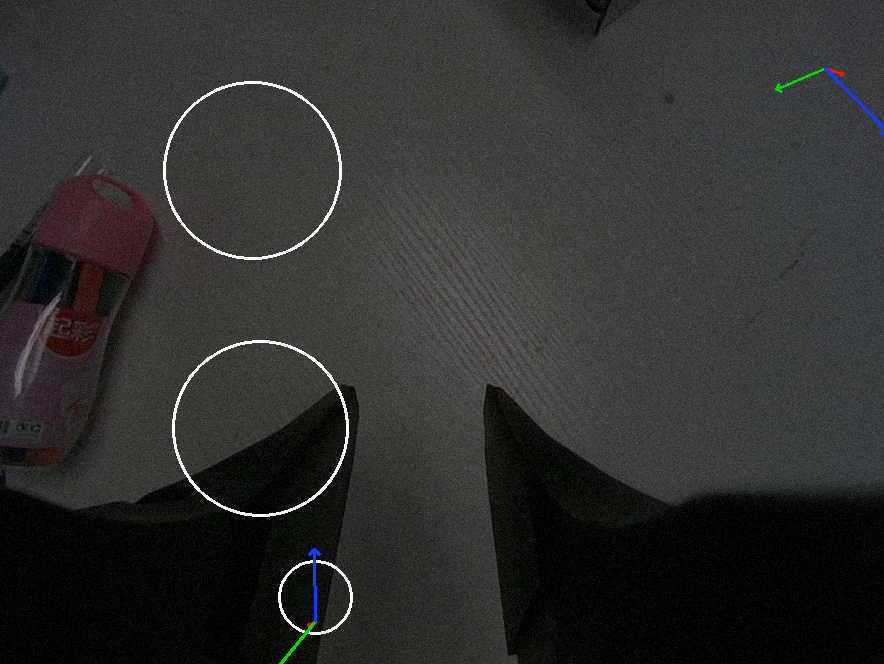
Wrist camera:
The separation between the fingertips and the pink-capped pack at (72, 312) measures 182 mm.
